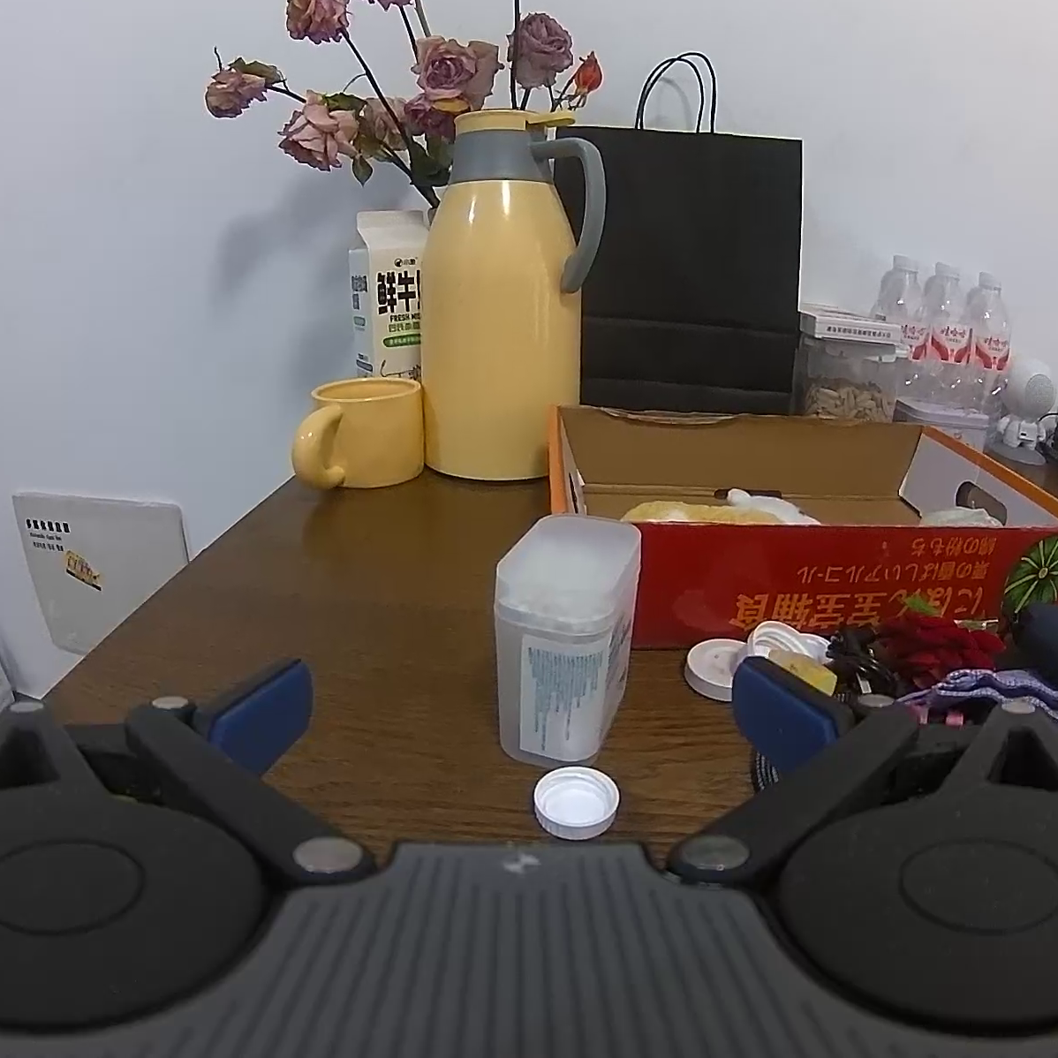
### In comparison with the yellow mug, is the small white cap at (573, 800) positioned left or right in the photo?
right

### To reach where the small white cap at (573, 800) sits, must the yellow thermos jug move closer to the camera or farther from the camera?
closer

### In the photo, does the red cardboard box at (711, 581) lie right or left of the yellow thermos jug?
right

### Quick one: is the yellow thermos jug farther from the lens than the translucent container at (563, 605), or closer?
farther

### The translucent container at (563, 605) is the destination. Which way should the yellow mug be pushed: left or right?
right

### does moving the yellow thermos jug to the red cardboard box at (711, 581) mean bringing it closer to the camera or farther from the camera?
closer

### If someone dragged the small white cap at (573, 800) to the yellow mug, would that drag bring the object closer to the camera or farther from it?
farther

